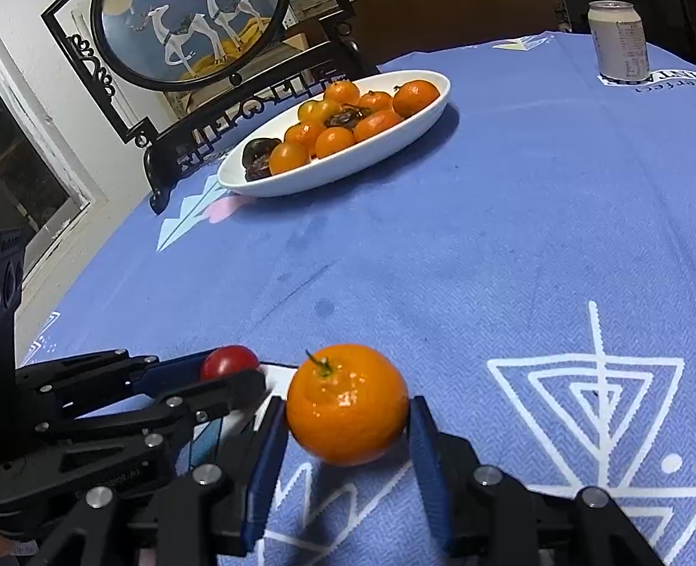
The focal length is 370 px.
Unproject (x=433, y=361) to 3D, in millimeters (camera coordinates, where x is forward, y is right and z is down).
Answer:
(154, 37, 33)

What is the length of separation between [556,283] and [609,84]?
0.311m

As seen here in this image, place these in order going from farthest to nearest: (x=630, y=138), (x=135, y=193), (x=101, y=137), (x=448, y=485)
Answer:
(x=135, y=193), (x=101, y=137), (x=630, y=138), (x=448, y=485)

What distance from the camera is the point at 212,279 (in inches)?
11.06

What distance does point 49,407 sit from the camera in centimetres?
12.5

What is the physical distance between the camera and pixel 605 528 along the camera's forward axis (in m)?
0.048

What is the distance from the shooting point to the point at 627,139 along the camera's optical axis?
0.205m

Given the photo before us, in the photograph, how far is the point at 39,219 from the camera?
1047 mm

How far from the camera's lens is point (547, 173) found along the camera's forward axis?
213mm

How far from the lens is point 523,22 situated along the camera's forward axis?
809 mm

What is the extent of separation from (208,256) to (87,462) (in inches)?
9.40

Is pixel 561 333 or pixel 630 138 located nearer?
pixel 561 333

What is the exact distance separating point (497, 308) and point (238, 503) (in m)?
0.137

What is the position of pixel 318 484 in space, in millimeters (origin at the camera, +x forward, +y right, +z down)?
(134, -12, 81)

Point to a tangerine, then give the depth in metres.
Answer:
(347,404), 0.102 metres

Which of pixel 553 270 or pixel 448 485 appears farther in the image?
pixel 553 270

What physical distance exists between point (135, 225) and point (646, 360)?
618 millimetres

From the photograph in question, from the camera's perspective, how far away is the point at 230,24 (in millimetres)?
422
